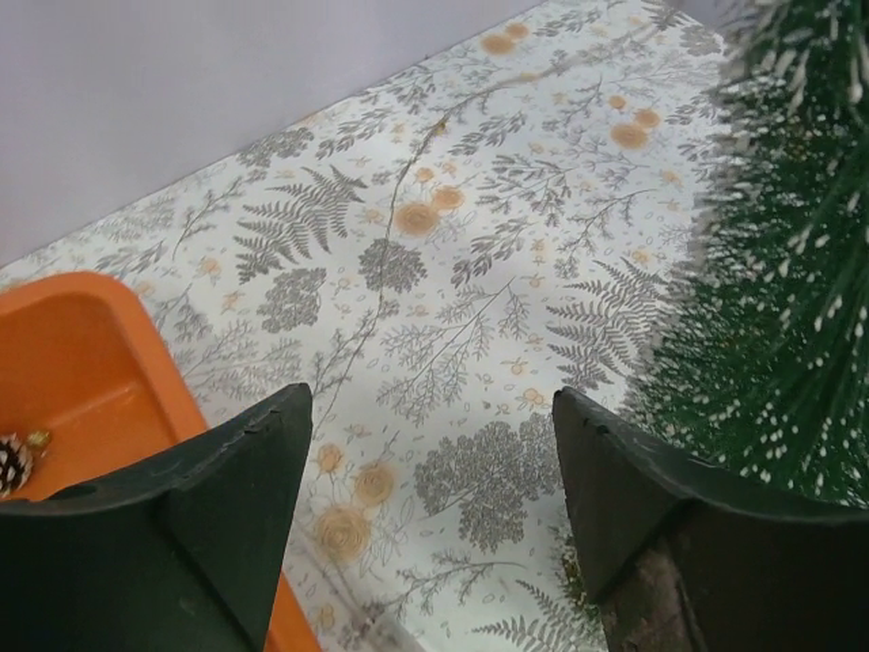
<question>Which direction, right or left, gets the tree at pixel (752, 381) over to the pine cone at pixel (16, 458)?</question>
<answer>Left</answer>
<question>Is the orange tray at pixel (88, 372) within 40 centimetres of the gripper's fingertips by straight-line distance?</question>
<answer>Yes</answer>
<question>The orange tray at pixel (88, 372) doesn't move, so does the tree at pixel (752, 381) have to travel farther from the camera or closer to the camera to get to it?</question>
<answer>Farther</answer>
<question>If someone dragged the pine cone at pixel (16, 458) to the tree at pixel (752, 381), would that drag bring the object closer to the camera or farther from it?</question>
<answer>Closer</answer>
